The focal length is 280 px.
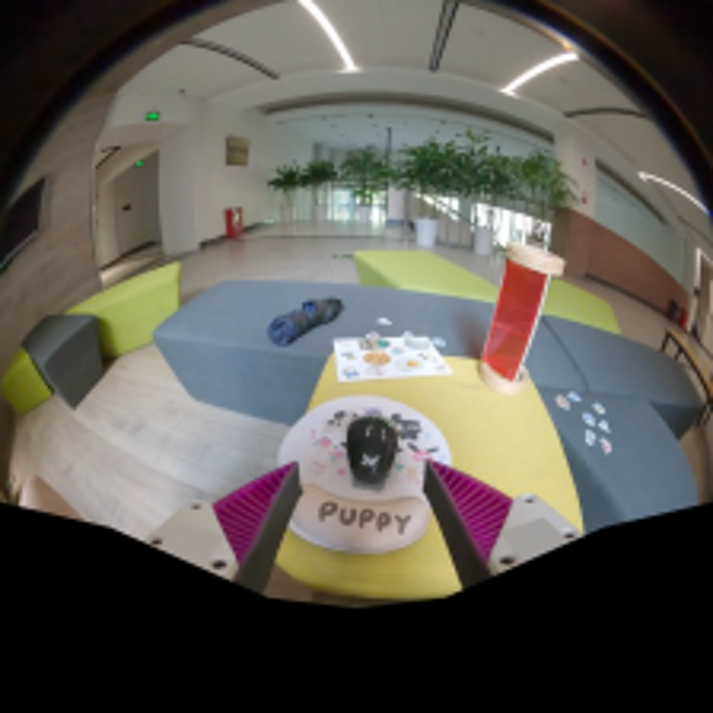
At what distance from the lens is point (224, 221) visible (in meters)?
4.353

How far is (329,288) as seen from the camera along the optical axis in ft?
3.206

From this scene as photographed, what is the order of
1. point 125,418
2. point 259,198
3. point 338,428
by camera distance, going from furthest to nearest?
point 259,198
point 125,418
point 338,428

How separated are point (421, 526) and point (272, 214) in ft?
22.572

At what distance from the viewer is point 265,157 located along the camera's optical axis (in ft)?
15.794

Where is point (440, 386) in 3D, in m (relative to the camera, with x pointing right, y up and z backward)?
(0.145, -0.053, -0.465)

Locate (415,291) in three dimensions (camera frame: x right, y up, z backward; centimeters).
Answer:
(21.5, 23.8, -99.5)

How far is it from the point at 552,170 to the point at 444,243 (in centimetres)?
234.6

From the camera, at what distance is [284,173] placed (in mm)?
5179

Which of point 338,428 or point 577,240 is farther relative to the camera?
point 577,240

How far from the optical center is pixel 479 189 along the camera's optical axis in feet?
10.117

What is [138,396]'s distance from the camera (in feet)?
3.208

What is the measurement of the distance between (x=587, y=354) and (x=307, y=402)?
2.981 ft

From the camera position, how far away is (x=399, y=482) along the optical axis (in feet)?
1.008

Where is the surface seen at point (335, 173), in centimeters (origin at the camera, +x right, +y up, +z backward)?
(-46.9, 403.1, -519.6)

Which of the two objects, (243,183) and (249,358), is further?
(243,183)

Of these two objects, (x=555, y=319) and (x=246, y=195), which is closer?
(x=555, y=319)

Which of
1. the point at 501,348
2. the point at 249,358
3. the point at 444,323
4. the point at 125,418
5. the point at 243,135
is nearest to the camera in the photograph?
the point at 501,348

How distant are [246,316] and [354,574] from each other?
29.47 inches

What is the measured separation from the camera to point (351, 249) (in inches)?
132.64

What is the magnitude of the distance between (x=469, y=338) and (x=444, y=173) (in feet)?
11.290

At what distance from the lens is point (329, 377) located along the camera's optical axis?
19.14 inches

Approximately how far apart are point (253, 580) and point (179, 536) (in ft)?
0.100
